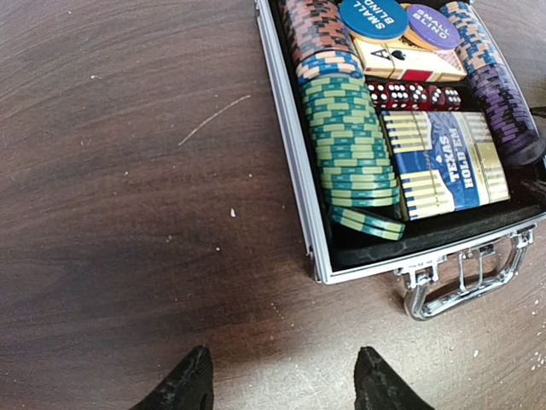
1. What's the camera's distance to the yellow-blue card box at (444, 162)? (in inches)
6.0 inches
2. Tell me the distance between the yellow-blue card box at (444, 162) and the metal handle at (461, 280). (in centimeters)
7.7 centimeters
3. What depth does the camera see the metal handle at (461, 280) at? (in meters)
0.159 meters
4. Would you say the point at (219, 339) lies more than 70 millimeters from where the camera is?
yes
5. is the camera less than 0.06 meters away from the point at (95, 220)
no
